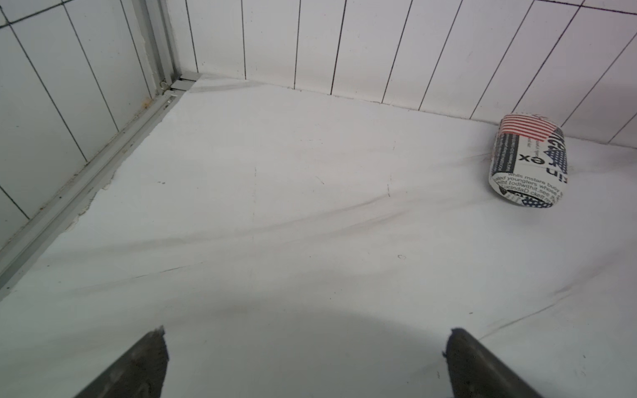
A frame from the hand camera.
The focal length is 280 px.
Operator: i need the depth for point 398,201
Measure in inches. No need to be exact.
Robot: 11
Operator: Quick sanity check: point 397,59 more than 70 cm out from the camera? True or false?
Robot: False.
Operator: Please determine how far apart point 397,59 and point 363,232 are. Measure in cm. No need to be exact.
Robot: 26
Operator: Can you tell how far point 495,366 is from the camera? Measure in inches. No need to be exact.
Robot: 3
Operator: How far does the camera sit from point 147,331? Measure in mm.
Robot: 169
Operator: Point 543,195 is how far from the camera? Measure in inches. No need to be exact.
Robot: 11
